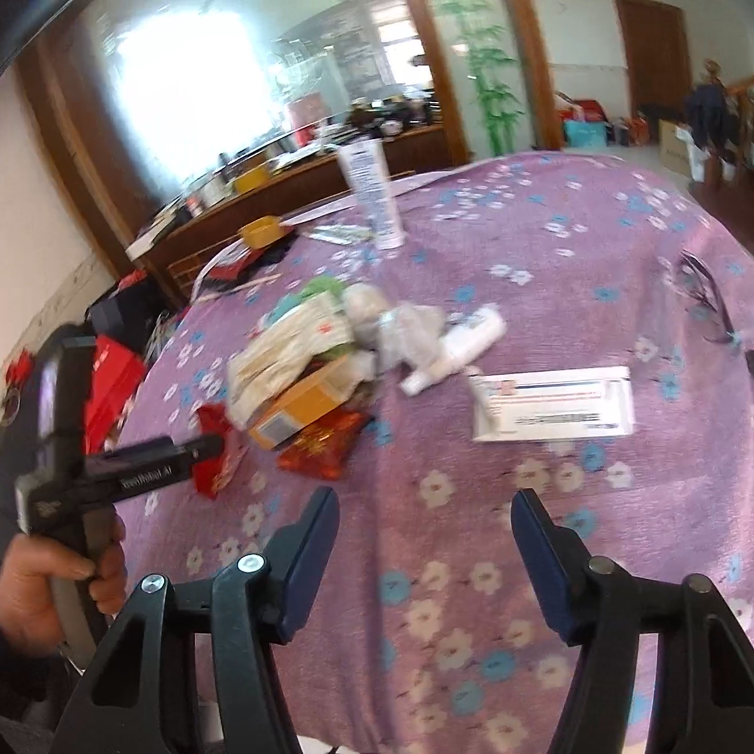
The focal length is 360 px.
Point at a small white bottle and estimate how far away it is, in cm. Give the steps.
Pixel: (470, 339)
Endpoints: (404, 391), (500, 314)
Size in pixels = sqrt((500 - 404)**2 + (391 - 314)**2) = 123 px
True size ~ 10.2 cm
Depth = focal length * true size / size in pixels = 360 * 10.2 / 123 = 29.9 cm
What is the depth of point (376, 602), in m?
0.192
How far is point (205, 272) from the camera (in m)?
0.571
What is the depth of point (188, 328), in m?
0.494
